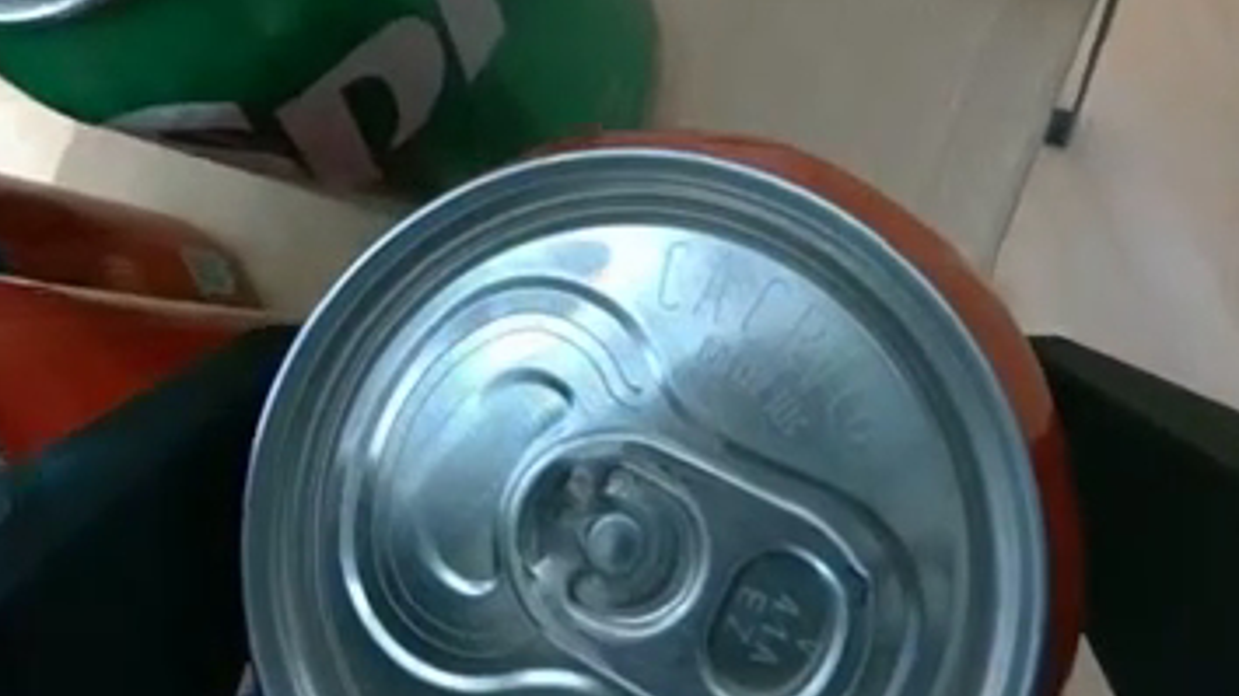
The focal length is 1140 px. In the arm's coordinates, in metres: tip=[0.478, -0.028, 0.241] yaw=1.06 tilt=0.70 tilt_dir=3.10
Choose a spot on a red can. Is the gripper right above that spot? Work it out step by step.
Red can: at (649, 487)
Where the gripper would land: (660, 379)
Error right in the image ~ 0.007 m
Error up in the image ~ -0.010 m
Image right, in the arm's axes = (cos(yaw), sin(yaw)) = (cos(1.06), sin(1.06)) = (0.489, 0.872)
Image up, in the arm's axes = (-sin(yaw), cos(yaw)) = (-0.872, 0.489)
Move = error right * image right + error up * image up = 0.007 * (0.489, 0.872) + (-0.010) * (-0.872, 0.489) = (0.012, 0.001) m
Target = tip + move = (0.478, -0.028) + (0.012, 0.001) = (0.490, -0.027) m
Length of the move = sqrt(0.012**2 + 0.001**2) = 0.012 m
Lined up (within 0.02 m)? 0.012 < 0.02, so yes
